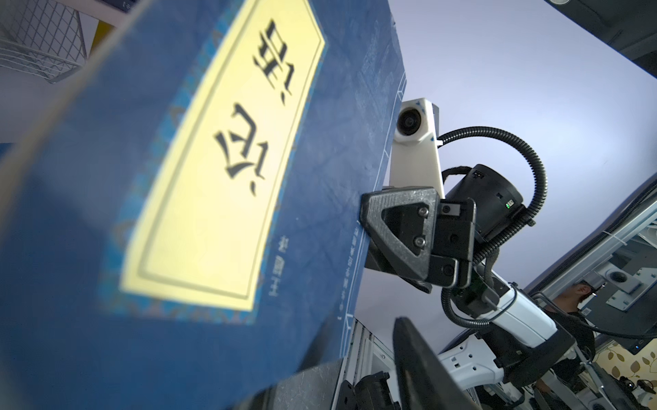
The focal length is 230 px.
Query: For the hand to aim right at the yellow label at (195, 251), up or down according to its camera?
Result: Up
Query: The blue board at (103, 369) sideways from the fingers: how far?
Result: Left 3.8 centimetres
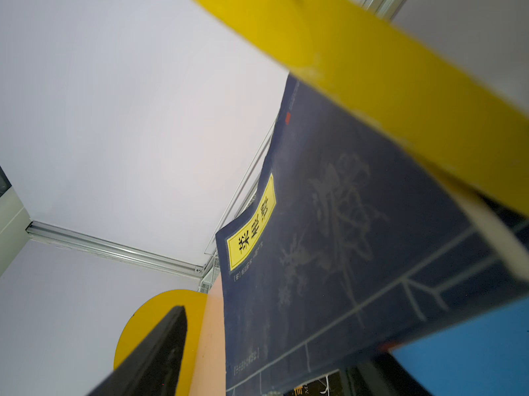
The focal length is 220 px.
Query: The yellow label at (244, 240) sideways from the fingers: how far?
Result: Left 1.0 centimetres
